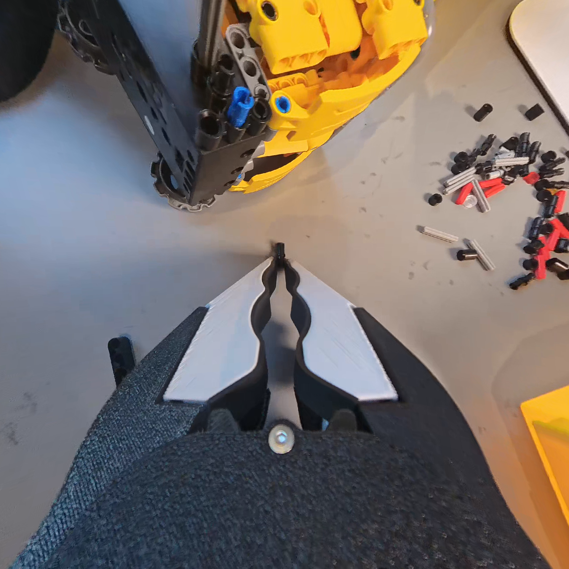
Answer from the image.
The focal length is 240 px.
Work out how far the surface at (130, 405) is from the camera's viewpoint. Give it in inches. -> about 2.4 in
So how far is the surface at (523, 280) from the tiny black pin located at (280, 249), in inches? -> about 6.3 in
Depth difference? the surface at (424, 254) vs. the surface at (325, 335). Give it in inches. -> about 3.1 in
